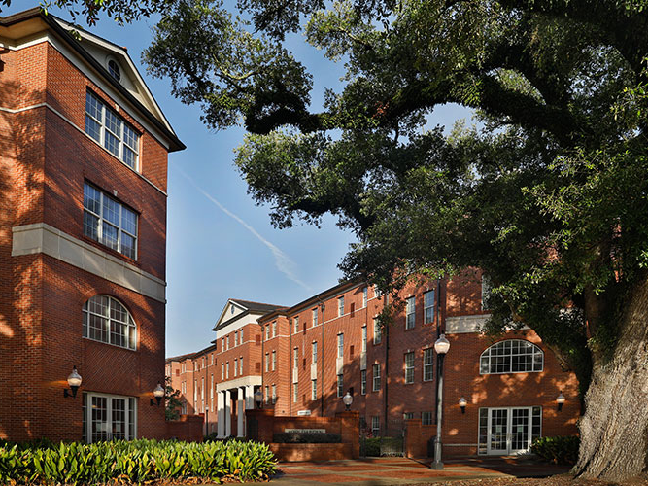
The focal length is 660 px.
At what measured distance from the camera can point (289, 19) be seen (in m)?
19.2

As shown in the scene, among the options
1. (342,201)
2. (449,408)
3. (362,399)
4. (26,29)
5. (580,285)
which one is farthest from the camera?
(362,399)

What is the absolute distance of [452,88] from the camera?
61.5 ft

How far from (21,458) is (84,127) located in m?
11.1

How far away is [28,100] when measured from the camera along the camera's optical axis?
62.6ft

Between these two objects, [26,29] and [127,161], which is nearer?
[26,29]

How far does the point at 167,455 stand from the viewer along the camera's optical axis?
15.3m

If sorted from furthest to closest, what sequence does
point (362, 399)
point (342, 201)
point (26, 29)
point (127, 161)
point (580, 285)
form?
point (362, 399) > point (342, 201) > point (127, 161) > point (26, 29) > point (580, 285)

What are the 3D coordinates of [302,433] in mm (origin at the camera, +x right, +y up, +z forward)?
(-868, -7739, 26800)

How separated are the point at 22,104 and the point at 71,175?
243 cm

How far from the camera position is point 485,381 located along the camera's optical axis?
33632 mm

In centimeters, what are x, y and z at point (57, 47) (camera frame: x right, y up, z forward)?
(-804, 591, 1981)

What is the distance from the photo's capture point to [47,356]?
58.9ft

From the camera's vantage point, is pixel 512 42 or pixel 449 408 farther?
pixel 449 408

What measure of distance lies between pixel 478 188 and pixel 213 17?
10.1 metres

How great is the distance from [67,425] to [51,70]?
10.3 metres

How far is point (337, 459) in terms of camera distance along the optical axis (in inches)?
1067

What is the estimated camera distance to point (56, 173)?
63.1 feet

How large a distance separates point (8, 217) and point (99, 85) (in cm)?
602

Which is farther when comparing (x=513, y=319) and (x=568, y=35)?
(x=513, y=319)

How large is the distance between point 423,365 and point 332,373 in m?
14.2

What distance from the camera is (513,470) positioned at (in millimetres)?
21221

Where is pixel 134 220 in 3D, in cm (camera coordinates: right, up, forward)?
(-695, 84, 2411)
